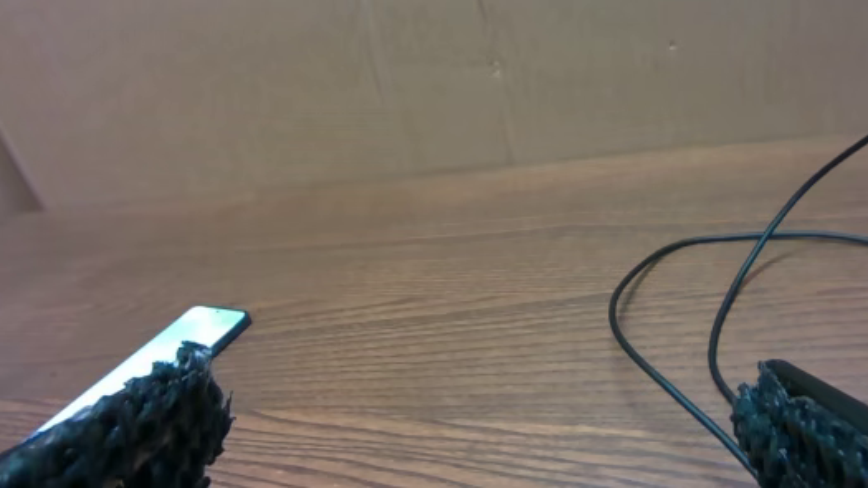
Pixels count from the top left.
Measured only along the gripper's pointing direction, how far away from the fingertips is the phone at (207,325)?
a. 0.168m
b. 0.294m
b. 0.294m
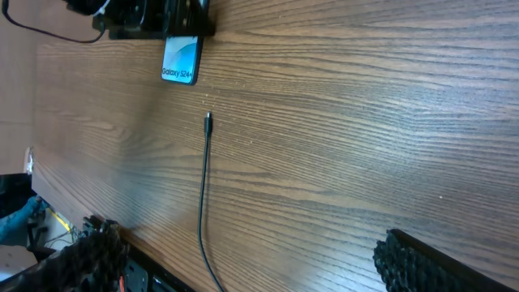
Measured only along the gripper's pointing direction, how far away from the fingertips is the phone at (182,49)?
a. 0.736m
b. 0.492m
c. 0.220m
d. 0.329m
d. 0.329m
